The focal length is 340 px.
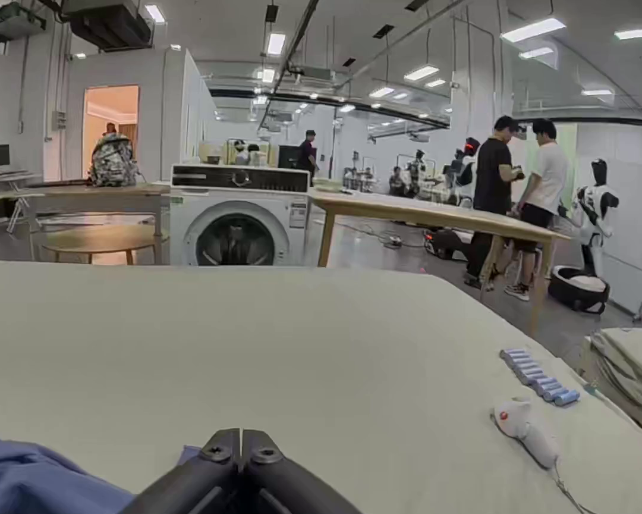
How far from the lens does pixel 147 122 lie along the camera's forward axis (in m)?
5.392

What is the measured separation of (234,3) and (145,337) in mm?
9060

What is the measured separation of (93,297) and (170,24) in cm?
903.1

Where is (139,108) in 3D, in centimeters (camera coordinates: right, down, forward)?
(-319.3, -286.4, 528.7)

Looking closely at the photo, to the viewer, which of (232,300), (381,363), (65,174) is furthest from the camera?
(65,174)

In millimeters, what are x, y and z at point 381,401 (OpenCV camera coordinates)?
(92, 198, 445)

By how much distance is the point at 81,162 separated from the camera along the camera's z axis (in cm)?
523.6

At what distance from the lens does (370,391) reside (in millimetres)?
465

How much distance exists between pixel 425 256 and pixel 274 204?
334.4 cm

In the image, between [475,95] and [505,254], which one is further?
[475,95]

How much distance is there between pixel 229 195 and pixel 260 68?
7869mm

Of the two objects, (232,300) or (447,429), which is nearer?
(447,429)

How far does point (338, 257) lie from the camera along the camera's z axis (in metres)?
3.830

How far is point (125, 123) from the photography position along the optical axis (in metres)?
5.785

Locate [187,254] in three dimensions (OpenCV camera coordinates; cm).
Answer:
(-58.0, -1.4, 139.7)

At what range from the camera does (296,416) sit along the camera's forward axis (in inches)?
15.42

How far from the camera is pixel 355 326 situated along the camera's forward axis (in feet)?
2.202

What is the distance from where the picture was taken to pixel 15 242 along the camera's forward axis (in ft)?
9.188

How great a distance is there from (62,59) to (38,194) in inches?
226.94

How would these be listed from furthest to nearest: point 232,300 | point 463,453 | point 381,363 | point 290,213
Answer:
point 290,213 → point 232,300 → point 381,363 → point 463,453

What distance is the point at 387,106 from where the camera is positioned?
7.825 meters

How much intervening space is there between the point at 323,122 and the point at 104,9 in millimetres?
5402

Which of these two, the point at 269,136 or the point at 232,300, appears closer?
the point at 232,300
